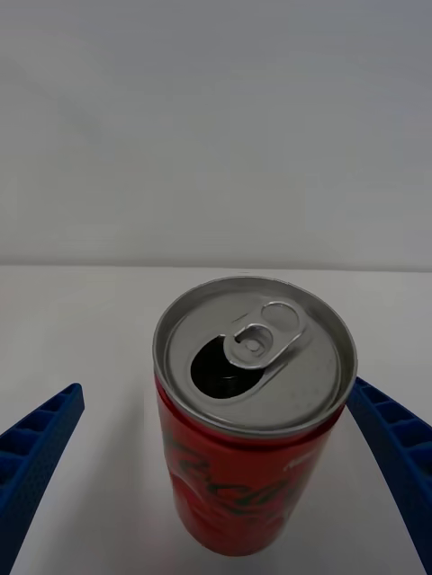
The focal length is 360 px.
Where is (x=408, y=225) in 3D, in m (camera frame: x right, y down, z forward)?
(0.146, -0.048, 0.262)

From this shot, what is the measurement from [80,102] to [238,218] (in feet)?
0.407

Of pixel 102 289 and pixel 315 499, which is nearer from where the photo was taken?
pixel 315 499

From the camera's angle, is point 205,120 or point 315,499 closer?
point 315,499

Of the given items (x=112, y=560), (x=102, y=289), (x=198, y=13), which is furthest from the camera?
(x=102, y=289)

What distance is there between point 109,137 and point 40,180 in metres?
0.059

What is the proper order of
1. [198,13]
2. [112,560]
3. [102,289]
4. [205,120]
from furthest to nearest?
1. [102,289]
2. [205,120]
3. [198,13]
4. [112,560]

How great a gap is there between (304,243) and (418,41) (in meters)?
0.135

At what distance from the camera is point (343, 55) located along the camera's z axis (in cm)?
19.1

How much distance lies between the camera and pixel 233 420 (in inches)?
3.02

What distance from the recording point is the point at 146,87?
0.202m

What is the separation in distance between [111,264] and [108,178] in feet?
0.240

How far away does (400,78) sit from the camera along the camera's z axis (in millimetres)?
198

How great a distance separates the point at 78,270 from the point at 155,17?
176 mm

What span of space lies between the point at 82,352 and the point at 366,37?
0.781ft

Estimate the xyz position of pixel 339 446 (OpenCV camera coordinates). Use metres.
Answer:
(0.062, 0.076, 0.172)

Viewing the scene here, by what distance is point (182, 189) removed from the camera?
0.242 meters

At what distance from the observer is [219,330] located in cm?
9.7

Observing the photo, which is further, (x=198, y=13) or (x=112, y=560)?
(x=198, y=13)

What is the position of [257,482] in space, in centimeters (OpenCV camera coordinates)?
(1.1, 4.8, 8.7)

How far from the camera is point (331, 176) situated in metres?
0.237

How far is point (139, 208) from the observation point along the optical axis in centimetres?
25.2

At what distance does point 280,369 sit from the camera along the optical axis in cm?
8.8
